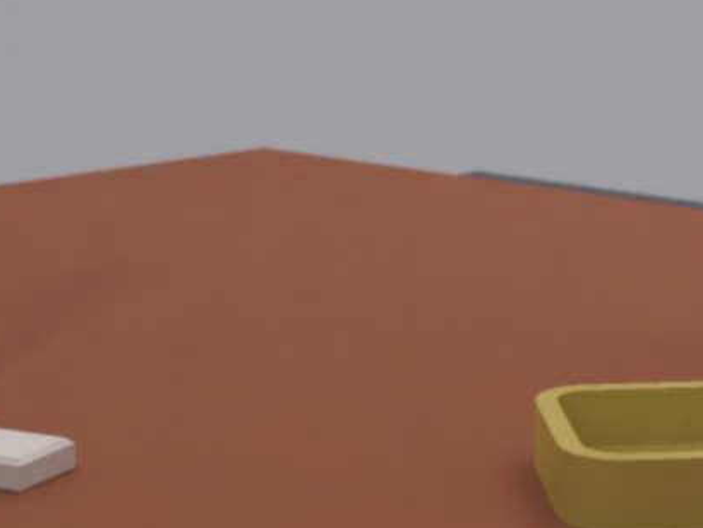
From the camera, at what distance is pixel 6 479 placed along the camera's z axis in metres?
0.708

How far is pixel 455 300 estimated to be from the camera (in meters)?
0.988

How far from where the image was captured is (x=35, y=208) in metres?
1.248

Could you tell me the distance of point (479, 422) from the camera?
2.573 feet

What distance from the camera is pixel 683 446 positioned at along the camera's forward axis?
2.423 feet

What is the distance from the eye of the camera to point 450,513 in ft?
2.234

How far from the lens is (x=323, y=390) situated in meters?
0.834

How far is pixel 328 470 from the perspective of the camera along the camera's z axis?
0.729 metres

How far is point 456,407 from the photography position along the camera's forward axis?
806mm
